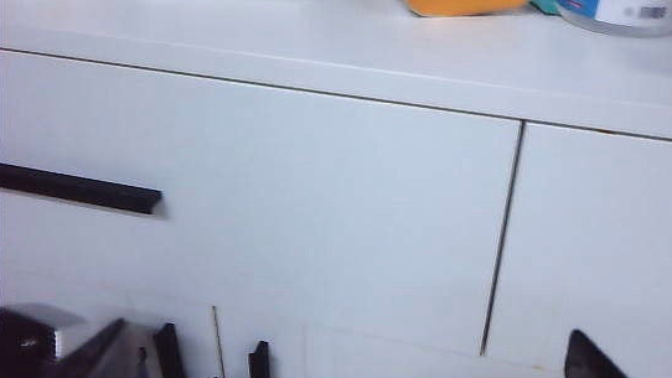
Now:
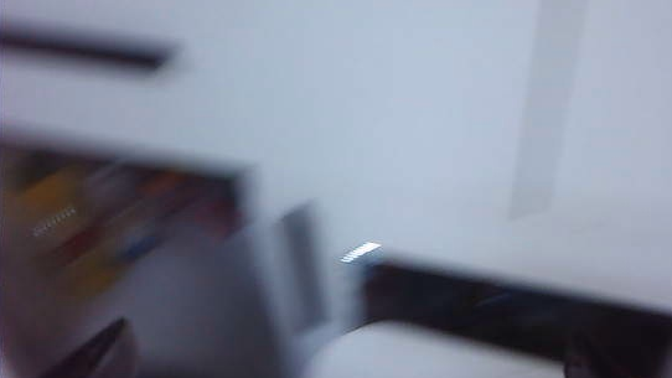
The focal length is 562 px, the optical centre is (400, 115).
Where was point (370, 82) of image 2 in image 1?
[337, 232]
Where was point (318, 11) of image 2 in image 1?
[294, 170]
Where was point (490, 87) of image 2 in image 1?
[444, 241]
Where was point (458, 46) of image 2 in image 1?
[416, 205]
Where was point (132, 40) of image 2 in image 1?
[120, 186]
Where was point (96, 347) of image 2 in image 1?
on the gripper
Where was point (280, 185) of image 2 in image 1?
[246, 323]
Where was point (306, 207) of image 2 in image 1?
[270, 346]
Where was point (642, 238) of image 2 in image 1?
hidden
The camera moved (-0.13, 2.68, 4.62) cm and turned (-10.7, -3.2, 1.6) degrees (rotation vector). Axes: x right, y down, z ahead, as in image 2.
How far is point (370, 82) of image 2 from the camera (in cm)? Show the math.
In image 1: (337, 232)
Lens distortion: small
Corrected for the turn = (337, 232) rotated by (10.7, 3.2, -1.6) degrees = (371, 126)
Disparity in y = 126 - 82 = 44 px
Pixels from centre = 126 - 115 = 11 px
Depth = (focal length * move down - pixels from centre * move ahead) / disparity = (562 * 2.68 - 11 * 4.62) / 44 = (1506.16 - 50.82) / 44 = 1455.34 / 44 = 33.1 cm
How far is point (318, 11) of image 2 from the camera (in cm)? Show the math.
In image 1: (294, 170)
Lens distortion: small
Corrected for the turn = (294, 170) rotated by (10.7, 3.2, -1.6) degrees = (326, 67)
Disparity in y = 67 - 11 = 56 px
Pixels from centre = 67 - 115 = -48 px
Depth = (focal length * move down - pixels from centre * move ahead) / disparity = (562 * 2.68 - (-48) * 4.62) / 56 = (1506.16 - (-221.76)) / 56 = 1727.92 / 56 = 30.9 cm
